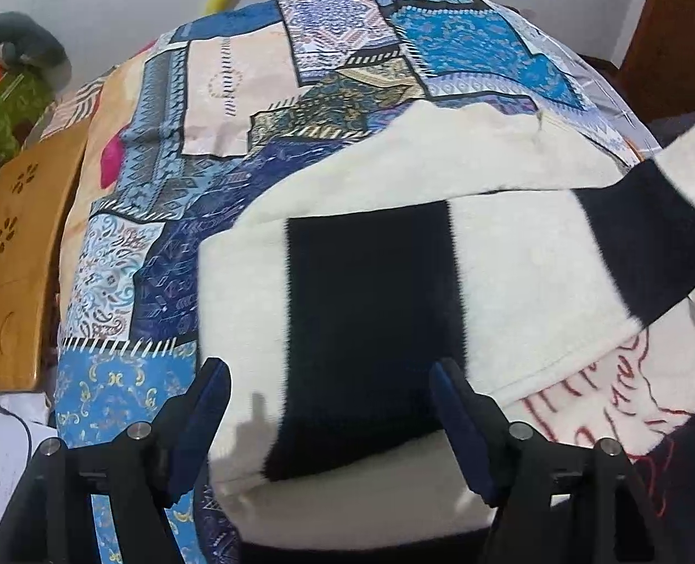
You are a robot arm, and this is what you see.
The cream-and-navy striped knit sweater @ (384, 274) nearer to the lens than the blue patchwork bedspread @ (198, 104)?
yes

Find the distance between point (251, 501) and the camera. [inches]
Somewhere near 5.4in.

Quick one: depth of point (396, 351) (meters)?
Maybe 0.169m.

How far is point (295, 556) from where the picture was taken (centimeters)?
Maybe 11.6cm.

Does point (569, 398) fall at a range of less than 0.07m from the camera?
no

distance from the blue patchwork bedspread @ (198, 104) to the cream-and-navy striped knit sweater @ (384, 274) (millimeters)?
About 397mm apart.

